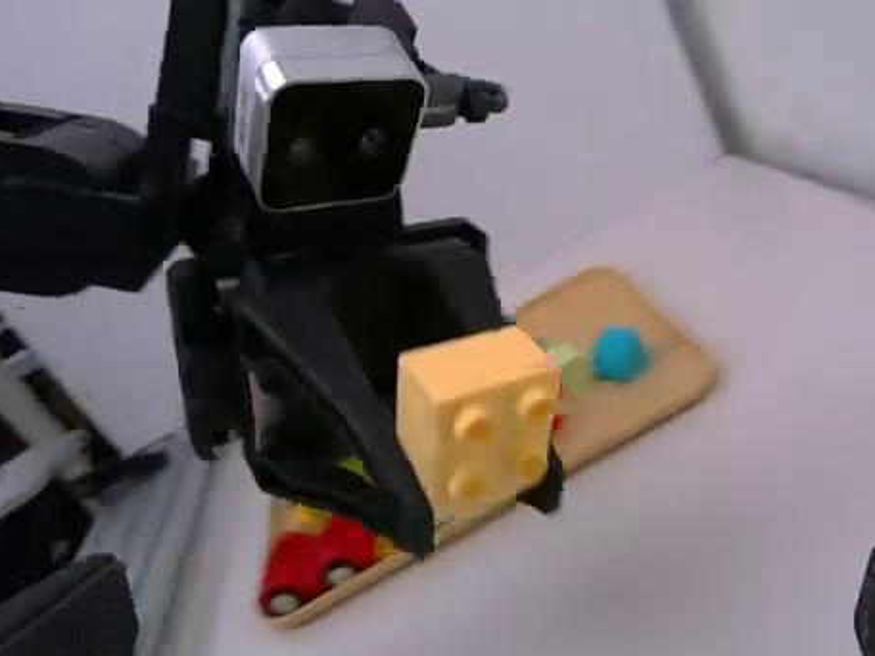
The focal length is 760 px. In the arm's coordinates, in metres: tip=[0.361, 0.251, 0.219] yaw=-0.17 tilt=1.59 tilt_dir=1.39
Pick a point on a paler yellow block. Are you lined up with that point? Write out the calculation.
Paler yellow block: at (474, 394)
Where the gripper would land if it went straight down: below the picture
Offset right in the picture ≈ -0.008 m
Offset up in the picture ≈ 0.072 m
Picture right, in the arm's axes = (cos(yaw), sin(yaw)) = (cos(-0.17), sin(-0.17)) = (0.986, -0.169)
Picture up, in the arm's axes = (-sin(yaw), cos(yaw)) = (0.169, 0.986)
Move = offset right × picture right + offset up × picture up = -0.008 × (0.986, -0.169) + 0.072 × (0.169, 0.986) = (0.004, 0.072) m
New position = tip + move = (0.361, 0.251) + (0.004, 0.072) = (0.365, 0.323) m
Distance to move = √(0.004² + 0.072²) = 0.072 m
Lined up (within 0.02 m)? 0.072 ≥ 0.02, so no
